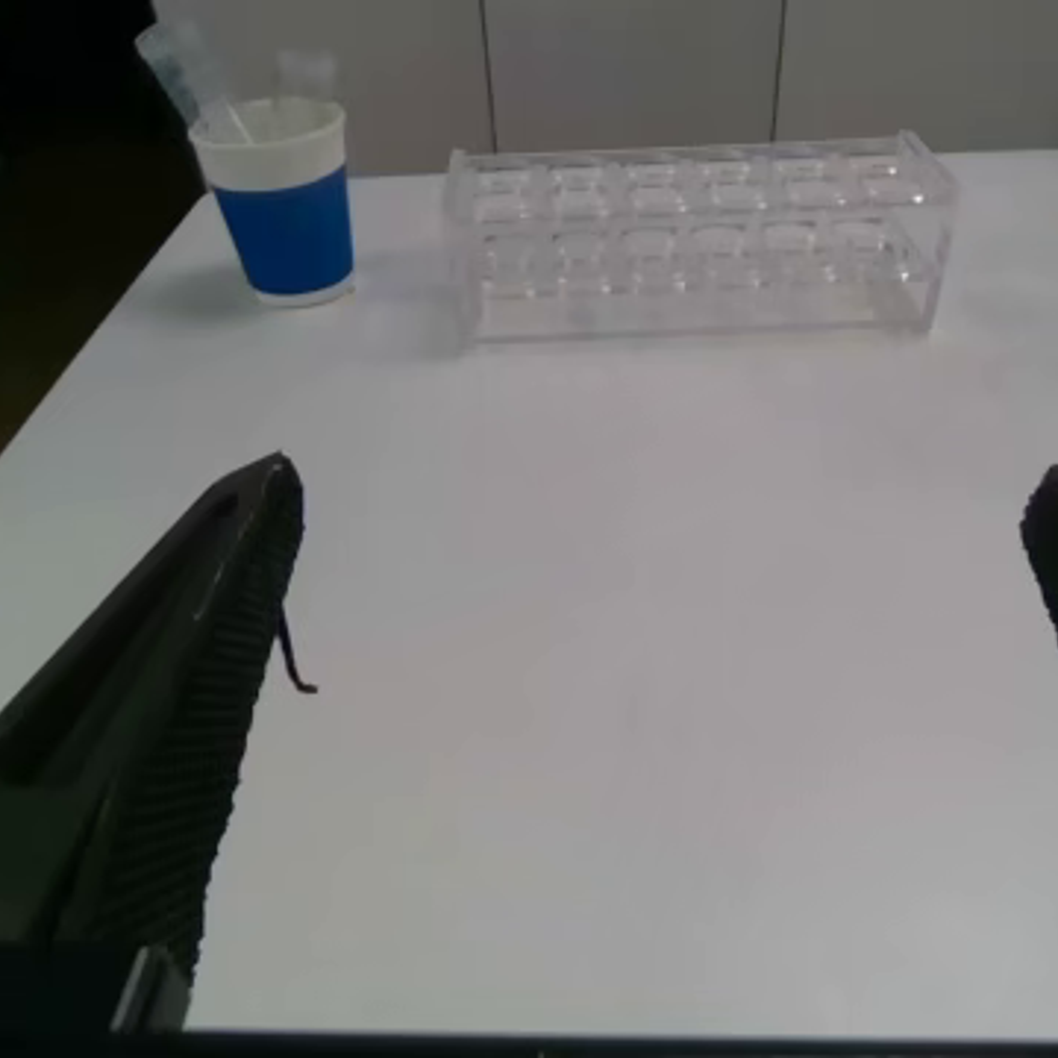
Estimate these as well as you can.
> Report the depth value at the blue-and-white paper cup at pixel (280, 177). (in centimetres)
47cm
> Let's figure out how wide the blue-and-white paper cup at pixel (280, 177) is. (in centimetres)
6cm
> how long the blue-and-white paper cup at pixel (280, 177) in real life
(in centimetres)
11cm
